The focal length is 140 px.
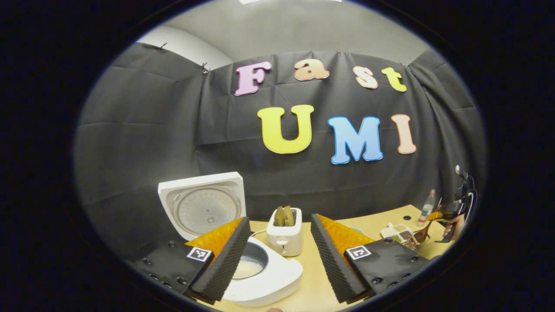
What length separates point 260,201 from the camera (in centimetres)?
90.6

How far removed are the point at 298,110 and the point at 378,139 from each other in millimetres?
563

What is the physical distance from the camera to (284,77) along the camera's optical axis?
0.872 metres

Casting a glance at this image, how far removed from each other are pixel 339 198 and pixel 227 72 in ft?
4.838

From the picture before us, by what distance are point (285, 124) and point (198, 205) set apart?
28.69 inches

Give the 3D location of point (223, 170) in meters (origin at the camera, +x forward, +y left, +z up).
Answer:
(0.934, 0.392, -0.103)

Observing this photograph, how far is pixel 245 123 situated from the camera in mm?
915

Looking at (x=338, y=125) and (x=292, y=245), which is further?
(x=338, y=125)

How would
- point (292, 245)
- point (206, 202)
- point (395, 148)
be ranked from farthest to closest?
point (395, 148)
point (292, 245)
point (206, 202)

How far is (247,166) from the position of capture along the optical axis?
90.7cm

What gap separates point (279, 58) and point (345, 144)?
37.51 inches

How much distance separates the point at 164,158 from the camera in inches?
26.69

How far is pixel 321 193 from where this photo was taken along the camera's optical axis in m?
0.826

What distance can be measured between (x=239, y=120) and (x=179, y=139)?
0.474 metres

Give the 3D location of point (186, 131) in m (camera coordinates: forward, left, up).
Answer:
(0.870, 0.695, 0.223)

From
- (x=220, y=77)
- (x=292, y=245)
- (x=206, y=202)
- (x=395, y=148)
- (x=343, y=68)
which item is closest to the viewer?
(x=206, y=202)

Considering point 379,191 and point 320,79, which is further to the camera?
point 320,79

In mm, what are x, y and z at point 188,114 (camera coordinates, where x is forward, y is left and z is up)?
(881, 712, 389)

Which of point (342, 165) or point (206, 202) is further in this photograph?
point (342, 165)

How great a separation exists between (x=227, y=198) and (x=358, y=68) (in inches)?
48.66

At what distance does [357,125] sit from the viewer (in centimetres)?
74.7

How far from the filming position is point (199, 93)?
979 millimetres

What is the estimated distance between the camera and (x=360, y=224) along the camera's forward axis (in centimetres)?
60.2
